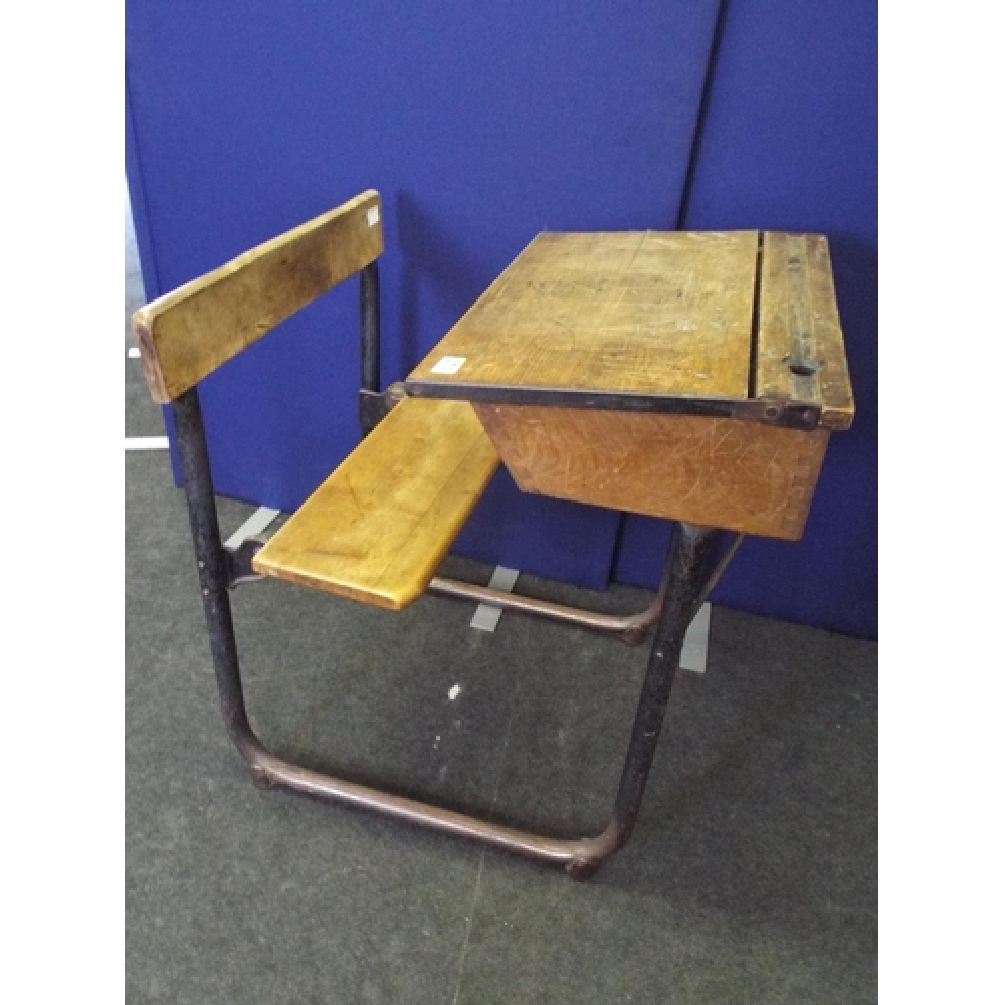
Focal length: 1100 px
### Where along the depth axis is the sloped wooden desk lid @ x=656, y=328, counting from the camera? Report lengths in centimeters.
Roughly 116.8 centimeters from the viewpoint.

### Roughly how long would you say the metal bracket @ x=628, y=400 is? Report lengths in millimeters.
376 millimeters or so.

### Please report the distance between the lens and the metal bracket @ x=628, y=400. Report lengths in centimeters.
Somewhere near 103.2 centimeters.

